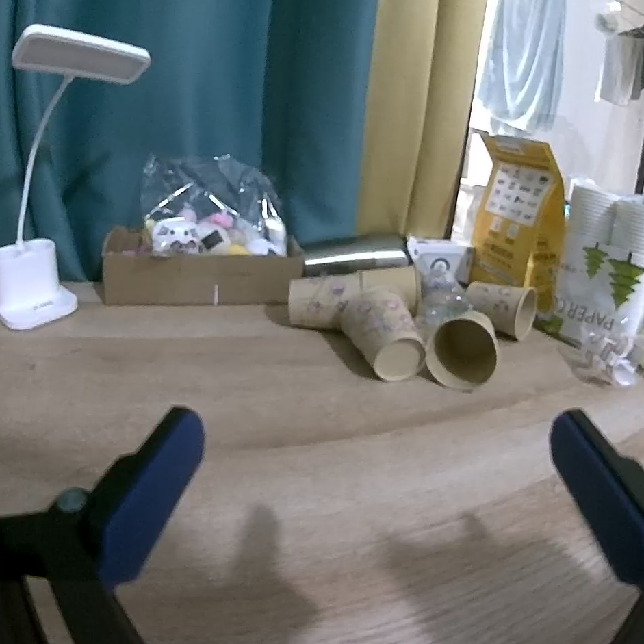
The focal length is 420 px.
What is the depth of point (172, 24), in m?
0.407
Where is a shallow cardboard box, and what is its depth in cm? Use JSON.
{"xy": [131, 277], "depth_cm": 43.6}
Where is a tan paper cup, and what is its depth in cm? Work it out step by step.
Pixel: (378, 320)
Edge pixels: (360, 294), (411, 377)
Apparent size = √((411 − 360)² + (377 − 294)²) = 97 px
True size ≈ 9.9 cm
Depth = focal length × true size / apparent size = 420 × 9.9 / 97 = 42.9 cm
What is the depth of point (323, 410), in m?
0.339
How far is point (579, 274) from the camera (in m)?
0.507
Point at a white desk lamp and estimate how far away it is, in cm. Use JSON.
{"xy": [28, 295], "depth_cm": 36.0}
